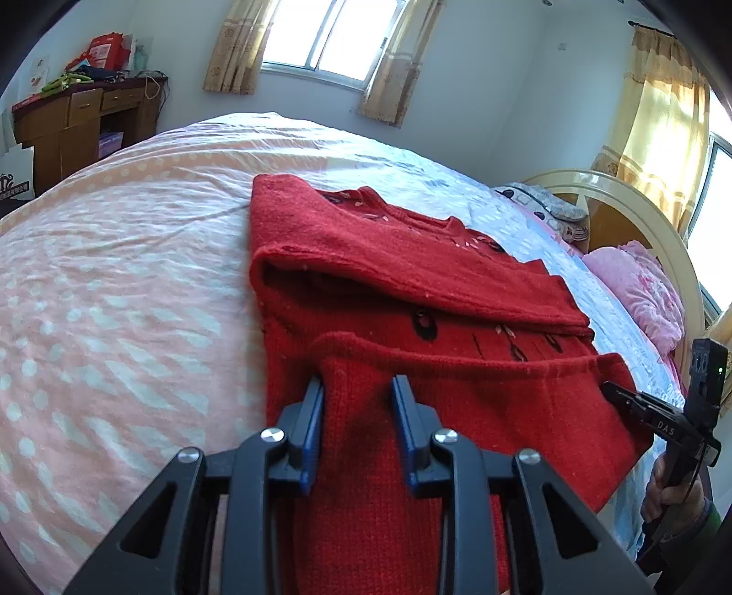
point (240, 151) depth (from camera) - 28.1 cm
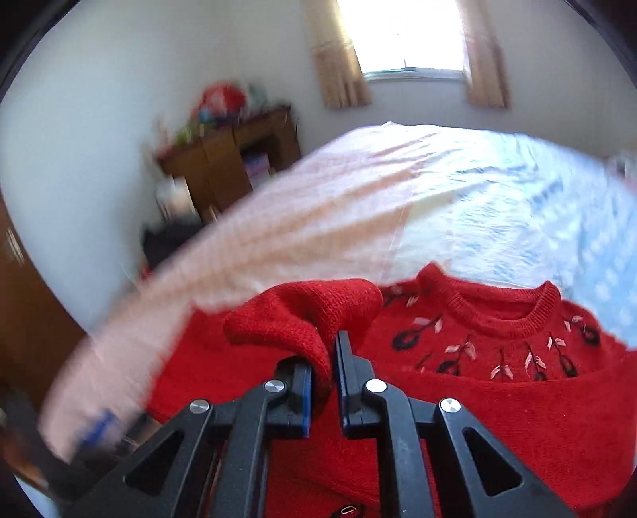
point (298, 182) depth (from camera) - 52.3 cm
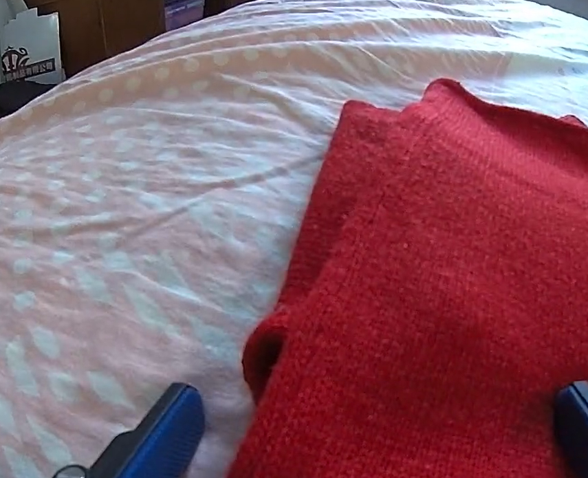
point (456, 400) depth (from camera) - 8.6 cm
